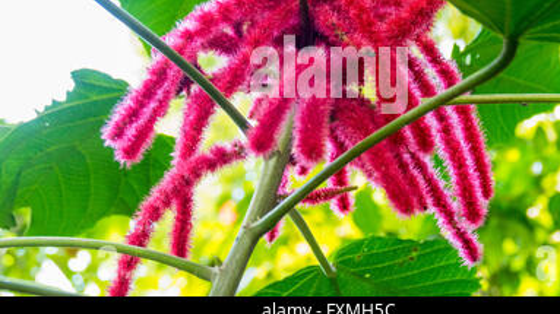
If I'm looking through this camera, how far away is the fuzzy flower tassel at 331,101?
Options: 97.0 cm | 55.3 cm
55.3 cm
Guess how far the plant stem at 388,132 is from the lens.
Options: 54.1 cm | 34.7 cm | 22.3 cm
54.1 cm
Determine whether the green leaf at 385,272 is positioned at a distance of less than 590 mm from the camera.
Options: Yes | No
No
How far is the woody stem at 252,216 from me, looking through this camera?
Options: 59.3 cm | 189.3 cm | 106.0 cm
59.3 cm
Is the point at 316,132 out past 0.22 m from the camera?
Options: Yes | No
Yes
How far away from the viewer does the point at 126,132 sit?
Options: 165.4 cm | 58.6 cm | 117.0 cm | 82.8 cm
58.6 cm
